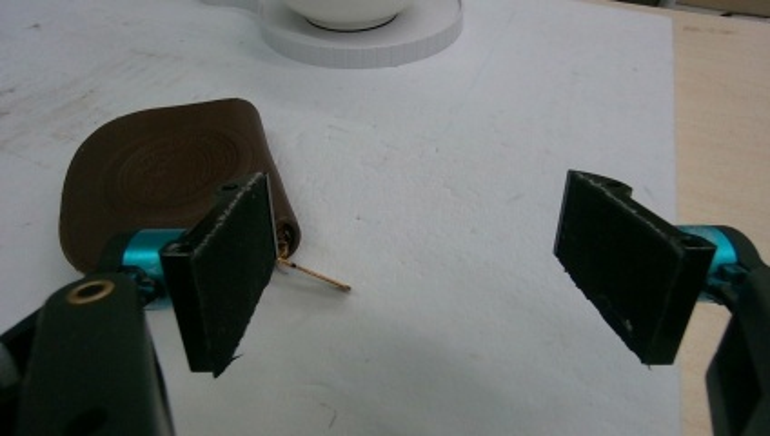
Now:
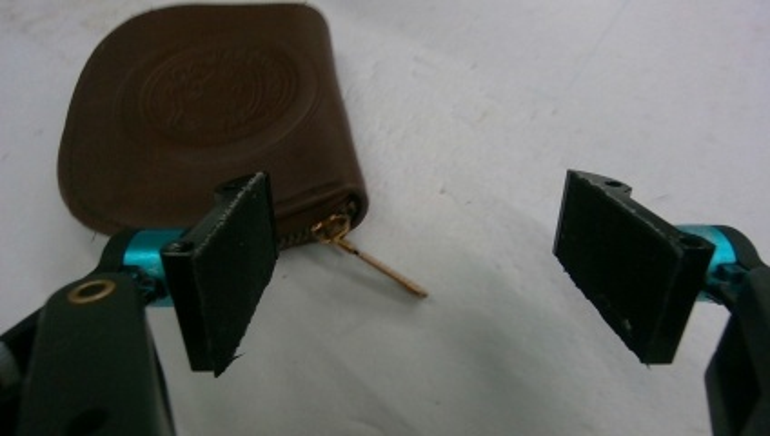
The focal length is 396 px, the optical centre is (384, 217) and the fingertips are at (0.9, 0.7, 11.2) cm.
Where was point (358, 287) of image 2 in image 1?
[301, 294]
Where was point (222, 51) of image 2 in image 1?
[178, 140]
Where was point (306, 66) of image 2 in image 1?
[243, 142]
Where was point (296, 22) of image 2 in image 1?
[233, 112]
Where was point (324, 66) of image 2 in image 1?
[257, 140]
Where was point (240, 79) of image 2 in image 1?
[194, 157]
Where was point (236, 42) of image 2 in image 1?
[188, 132]
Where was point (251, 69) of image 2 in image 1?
[201, 150]
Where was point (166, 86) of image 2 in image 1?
[137, 170]
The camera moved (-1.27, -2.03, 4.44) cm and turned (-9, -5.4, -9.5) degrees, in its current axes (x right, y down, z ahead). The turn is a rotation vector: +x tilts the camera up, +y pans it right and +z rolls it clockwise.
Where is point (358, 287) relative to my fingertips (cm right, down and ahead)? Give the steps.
In image 1: (301, 294)
Lens distortion: small
Corrected for the turn = (301, 294) rotated by (9, 5.4, 9.5) degrees = (334, 219)
Parallax in y = 219 - 287 = -68 px
Pixels from centre = 219 - 217 = 2 px
Depth = (focal length * move down - pixels from centre * move ahead) / parallax = (396 * (-2.03) - 2 * 4.44) / (-68) = (-803.88 - 8.88) / (-68) = -812.76 / (-68) = 12.0 cm
Right of the camera = (x - centre x) * depth / focal length = (358 - 384) * 12.0 / 396 = -0.8 cm
Down from the camera = (y - centre y) * depth / focal length = (287 - 217) * 12.0 / 396 = 2.1 cm
From the fingertips = (right, down, depth) - fingertips = (-0.8, 2.1, 12.0) - (0.9, 0.7, 11.2) = (-1.7, 1.4, 0.8) cm
Would closing now pinch that exact spot? maybe
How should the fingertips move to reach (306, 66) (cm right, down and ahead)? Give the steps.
In image 1: (243, 142)
Lens distortion: small
Corrected for the turn = (243, 142) rotated by (9, 5.4, 9.5) degrees = (298, 58)
Parallax in x = 298 - 306 = -8 px, too small to triangulate
Depth ~ 12.9 cm
Right of the camera = (x - centre x) * depth / focal length = (306 - 384) * 12.9 / 396 = -2.5 cm
Down from the camera = (y - centre y) * depth / focal length = (66 - 217) * 12.9 / 396 = -4.9 cm
From the fingertips = (right, down, depth) - fingertips = (-2.5, -4.9, 12.9) - (0.9, 0.7, 11.2) = (-3.4, -5.6, 1.7) cm
Would closing now pinch that exact spot? no
